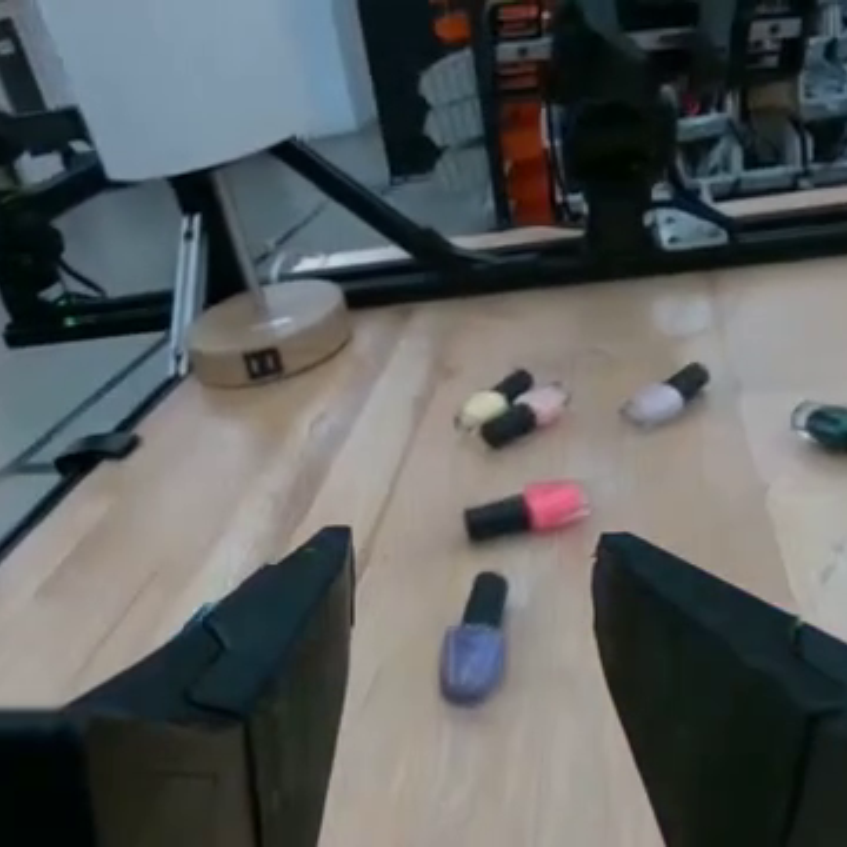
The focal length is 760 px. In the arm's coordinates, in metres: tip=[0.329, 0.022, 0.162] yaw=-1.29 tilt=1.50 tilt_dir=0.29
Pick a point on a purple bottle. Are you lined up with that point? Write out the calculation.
Purple bottle: at (471, 641)
Where the gripper would land if lowered vertically: below the picture
Gap right in the picture: about -0.007 m
Gap up in the picture: about 0.145 m
Picture right, in the arm's axes = (cos(yaw), sin(yaw)) = (cos(-1.29), sin(-1.29)) = (0.277, -0.961)
Picture up, in the arm's axes = (-sin(yaw), cos(yaw)) = (0.961, 0.277)
Move = gap right * picture right + gap up * picture up = -0.007 * (0.277, -0.961) + 0.145 * (0.961, 0.277) = (0.137, 0.047) m
New position = tip + move = (0.329, 0.022) + (0.137, 0.047) = (0.466, 0.069) m
Length of the move = sqrt(0.137^2 + 0.047^2) = 0.145 m
Lined up (within 0.02 m)? 0.145 >= 0.02, so no
